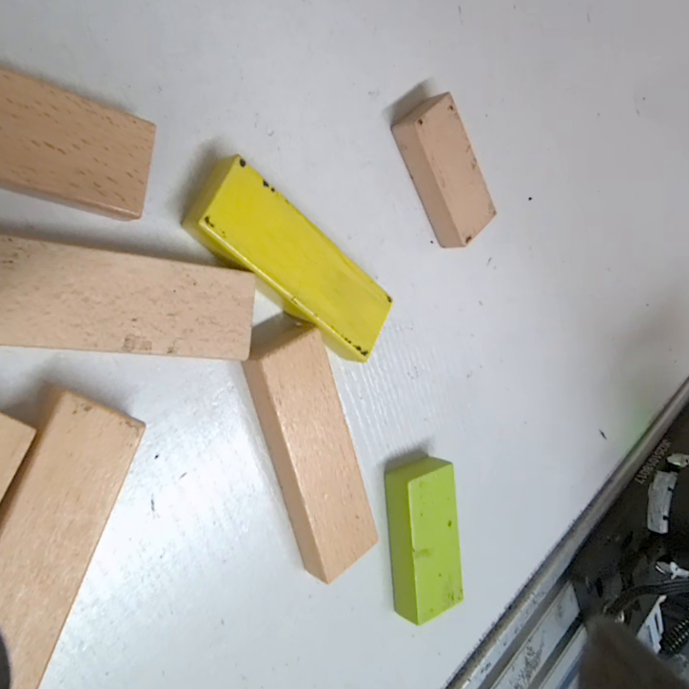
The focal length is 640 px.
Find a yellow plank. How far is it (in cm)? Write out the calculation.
Position in the image: (293, 257)
Endpoints: (205, 184), (378, 337)
Apparent size = √((378 − 205)² + (337 − 184)²) = 231 px
True size ≈ 9.0 cm
Depth = focal length × true size ÷ apparent size = 640 × 9.0 ÷ 231 = 24.9 cm
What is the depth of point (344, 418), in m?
0.246
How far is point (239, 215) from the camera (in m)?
0.218
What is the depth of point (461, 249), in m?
0.302
